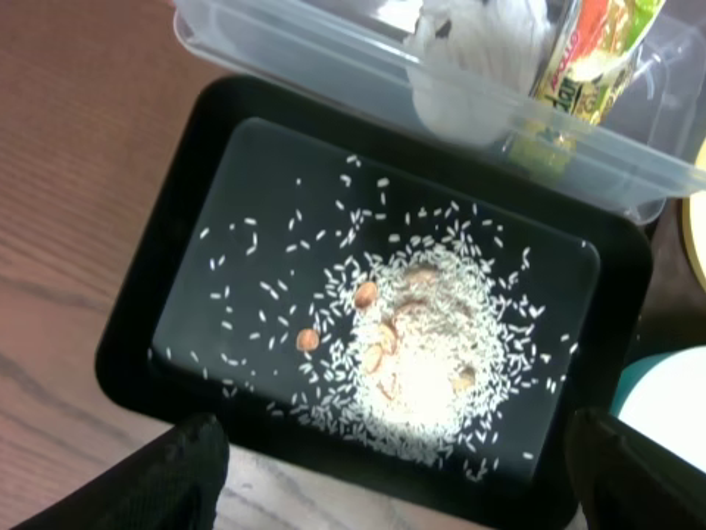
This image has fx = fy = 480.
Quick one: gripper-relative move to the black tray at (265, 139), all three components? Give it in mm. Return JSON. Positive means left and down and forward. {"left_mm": 77, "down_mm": -13, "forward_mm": 226}
